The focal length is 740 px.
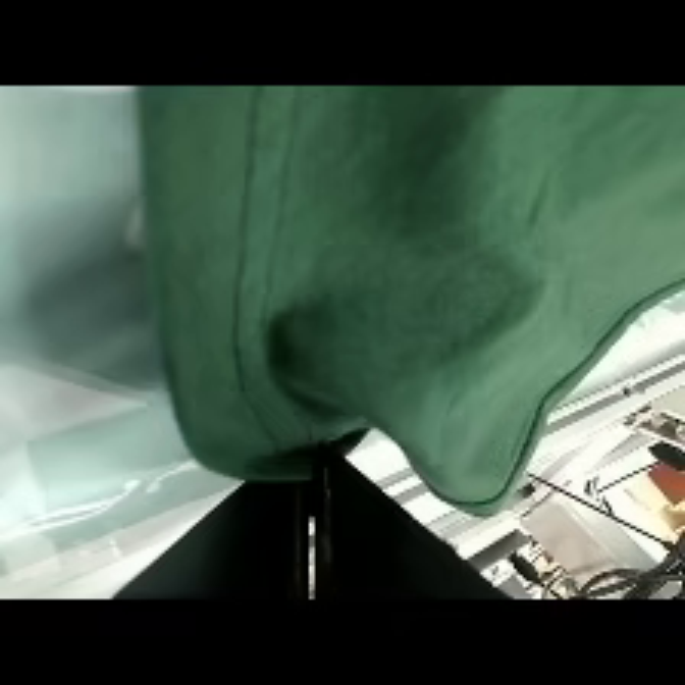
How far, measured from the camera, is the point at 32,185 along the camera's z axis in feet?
0.260

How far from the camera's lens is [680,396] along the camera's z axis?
363 millimetres
